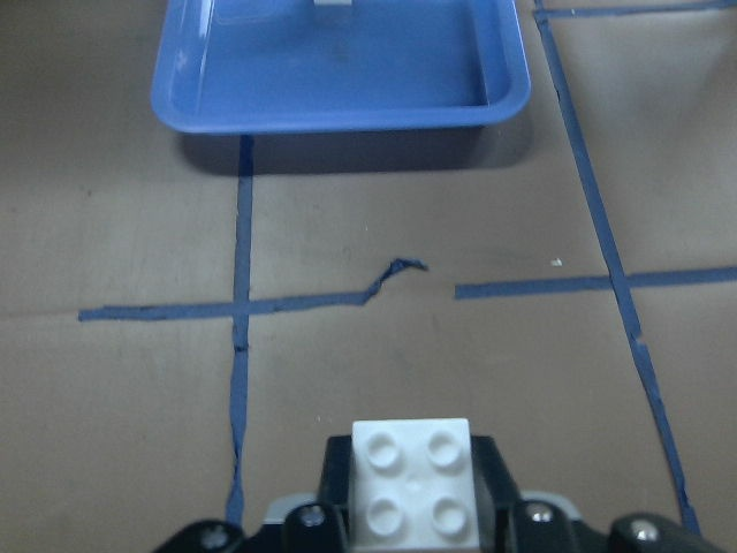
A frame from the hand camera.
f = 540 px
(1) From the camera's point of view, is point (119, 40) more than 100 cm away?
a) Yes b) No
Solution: b) No
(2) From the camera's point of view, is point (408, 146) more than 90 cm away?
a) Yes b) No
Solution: b) No
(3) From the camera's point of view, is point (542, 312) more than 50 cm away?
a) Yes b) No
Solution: b) No
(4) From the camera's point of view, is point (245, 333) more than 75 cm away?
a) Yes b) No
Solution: b) No
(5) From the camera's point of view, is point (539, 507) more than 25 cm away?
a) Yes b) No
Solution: b) No
